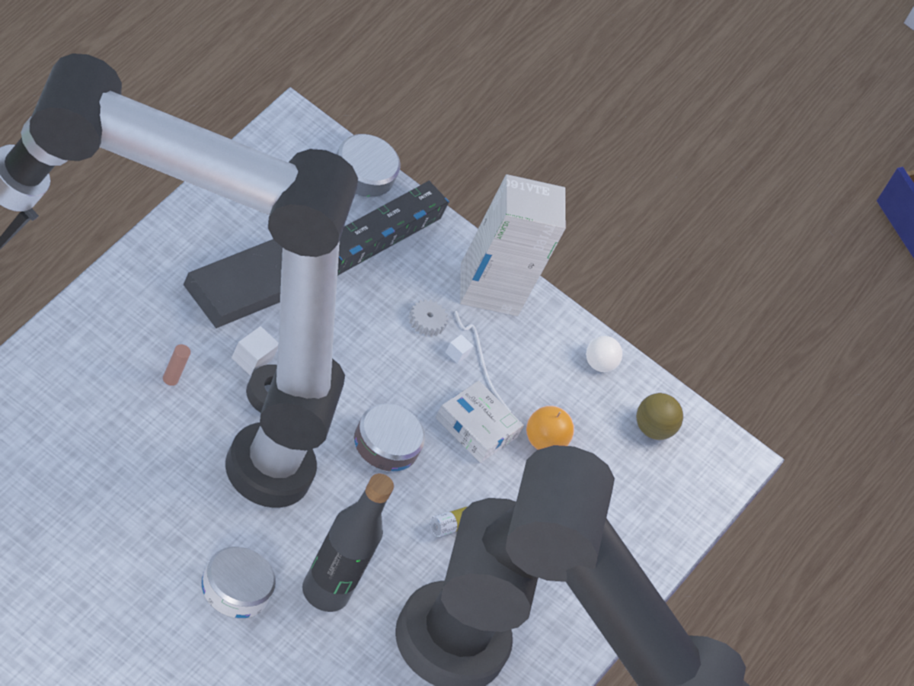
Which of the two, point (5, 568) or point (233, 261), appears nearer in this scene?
point (5, 568)

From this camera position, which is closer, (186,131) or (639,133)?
(186,131)

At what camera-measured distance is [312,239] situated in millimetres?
4328

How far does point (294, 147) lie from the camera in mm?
5058

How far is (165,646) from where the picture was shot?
4524mm

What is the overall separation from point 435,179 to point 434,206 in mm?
1059

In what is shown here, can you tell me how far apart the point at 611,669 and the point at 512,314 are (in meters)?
0.809

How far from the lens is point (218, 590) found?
4.554 m

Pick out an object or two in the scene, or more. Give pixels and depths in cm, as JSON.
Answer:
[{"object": "can", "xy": [238, 582], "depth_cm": 456.8}]

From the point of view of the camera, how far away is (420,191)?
5.028 metres

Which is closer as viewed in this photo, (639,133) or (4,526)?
(4,526)

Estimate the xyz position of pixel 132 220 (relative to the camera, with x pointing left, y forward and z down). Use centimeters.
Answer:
(49.3, 583.0, -18.6)

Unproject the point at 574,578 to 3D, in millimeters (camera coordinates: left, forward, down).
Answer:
(-135, 4411, 270)

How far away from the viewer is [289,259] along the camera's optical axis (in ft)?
14.408

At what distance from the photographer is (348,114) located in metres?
6.100

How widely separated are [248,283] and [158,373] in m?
0.181

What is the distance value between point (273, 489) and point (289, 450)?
61 mm

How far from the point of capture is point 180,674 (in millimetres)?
4506
